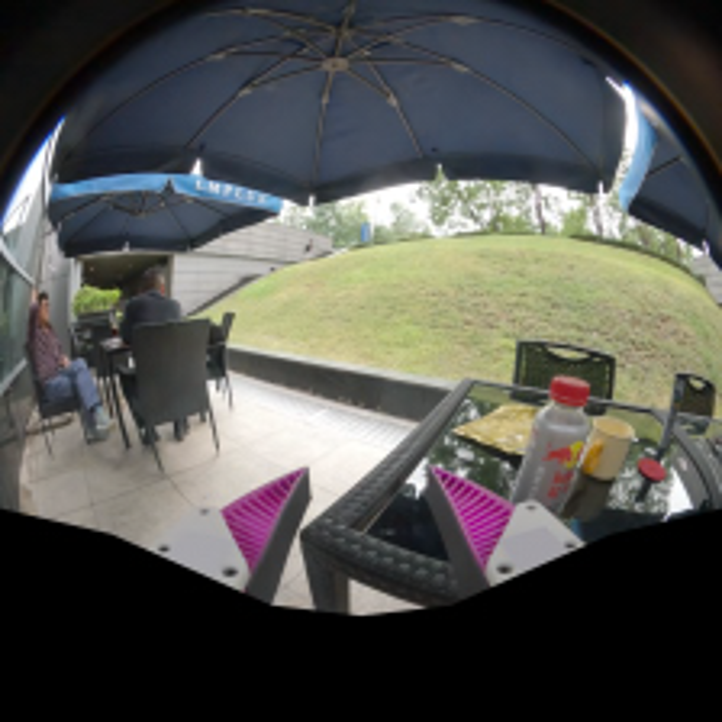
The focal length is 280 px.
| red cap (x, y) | 572,391 |
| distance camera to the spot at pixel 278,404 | 2.5m |
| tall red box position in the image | Not found |
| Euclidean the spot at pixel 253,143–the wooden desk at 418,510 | Not in frame |
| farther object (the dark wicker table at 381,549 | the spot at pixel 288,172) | The spot at pixel 288,172 |
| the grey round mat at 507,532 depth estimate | Not found |
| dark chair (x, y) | 562,365 |
